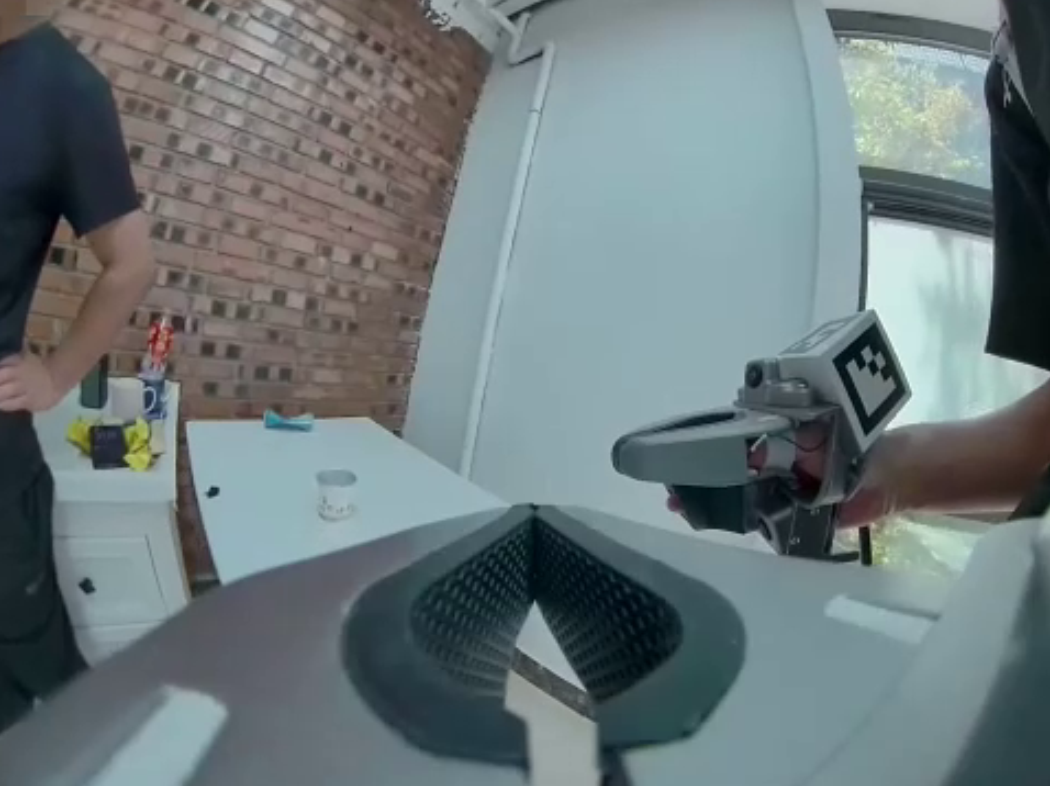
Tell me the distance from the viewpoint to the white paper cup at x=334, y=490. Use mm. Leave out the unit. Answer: 509
